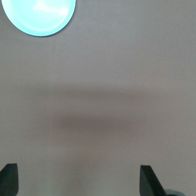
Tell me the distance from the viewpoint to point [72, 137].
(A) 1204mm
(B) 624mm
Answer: B
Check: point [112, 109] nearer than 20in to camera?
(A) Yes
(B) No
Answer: B
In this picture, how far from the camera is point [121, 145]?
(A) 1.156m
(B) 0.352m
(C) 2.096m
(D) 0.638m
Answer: D
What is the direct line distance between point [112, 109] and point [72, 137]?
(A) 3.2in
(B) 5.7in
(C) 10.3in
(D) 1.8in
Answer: B
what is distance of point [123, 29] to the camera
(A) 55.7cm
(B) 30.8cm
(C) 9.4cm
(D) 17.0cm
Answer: A
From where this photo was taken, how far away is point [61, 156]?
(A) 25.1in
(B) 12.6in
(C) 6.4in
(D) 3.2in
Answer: A
